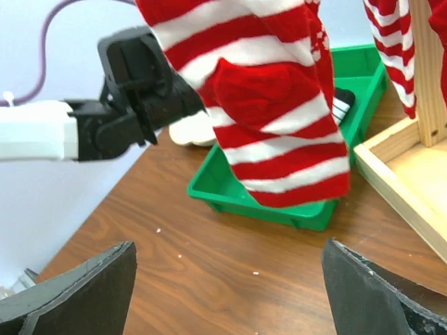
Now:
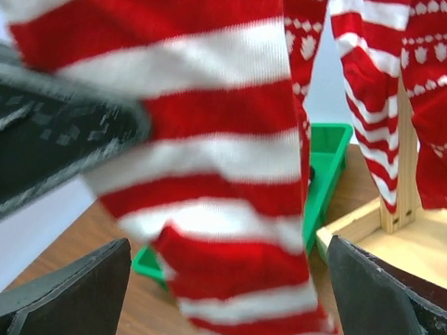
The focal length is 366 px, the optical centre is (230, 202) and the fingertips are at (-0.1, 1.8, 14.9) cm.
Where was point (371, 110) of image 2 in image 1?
[384, 13]
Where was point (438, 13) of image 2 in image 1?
out of view
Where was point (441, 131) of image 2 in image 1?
out of view
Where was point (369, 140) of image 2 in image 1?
[386, 46]
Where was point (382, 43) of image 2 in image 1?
out of view
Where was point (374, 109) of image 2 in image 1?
[386, 11]
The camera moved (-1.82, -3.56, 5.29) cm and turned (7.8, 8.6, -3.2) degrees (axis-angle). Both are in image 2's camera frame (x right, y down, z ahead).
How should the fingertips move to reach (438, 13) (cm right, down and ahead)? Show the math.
Same point in image 1: out of view, so can't triangulate
Estimated depth ≈ 24.8 cm
Right of the camera ≈ 14.3 cm
Down from the camera ≈ -13.0 cm
From the fingertips = (right, down, depth) − fingertips = (14.3, -13.0, 24.8) − (-0.1, 1.8, 14.9) = (14.4, -14.8, 9.9) cm
Between the fingers? no
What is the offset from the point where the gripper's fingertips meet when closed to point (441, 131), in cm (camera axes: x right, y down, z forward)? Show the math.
Same point in image 1: out of view, so can't triangulate
Estimated depth ≈ 30.2 cm
Right of the camera ≈ 17.6 cm
Down from the camera ≈ -5.9 cm
From the fingertips = (right, down, depth) − fingertips = (17.6, -5.9, 30.2) − (-0.1, 1.8, 14.9) = (17.7, -7.7, 15.3) cm
Between the fingers? no
